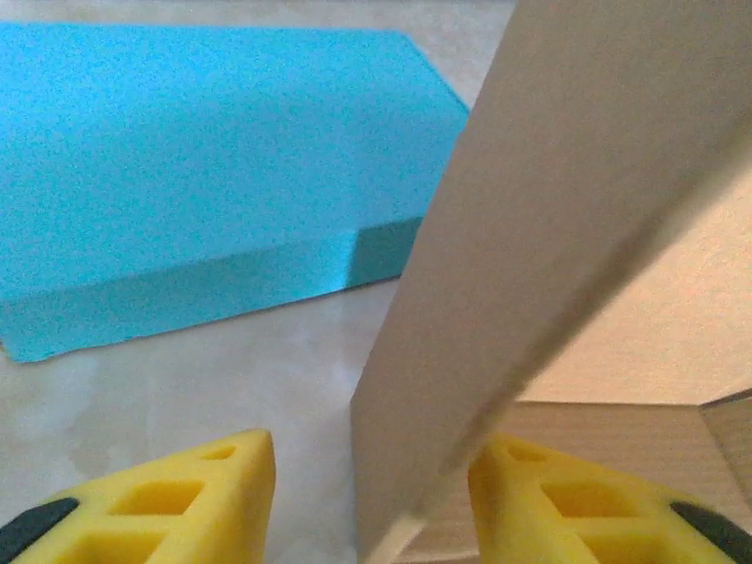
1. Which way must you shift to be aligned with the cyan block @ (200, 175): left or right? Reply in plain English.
With the gripper as reference, the cyan block @ (200, 175) sits to the left.
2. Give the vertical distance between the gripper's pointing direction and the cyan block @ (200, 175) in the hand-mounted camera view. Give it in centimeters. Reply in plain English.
The up/down move of the end effector in its own frame that lines it up with the cyan block @ (200, 175) is 3.8 centimeters up.
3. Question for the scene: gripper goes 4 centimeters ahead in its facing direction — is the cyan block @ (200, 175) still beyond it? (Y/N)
Y
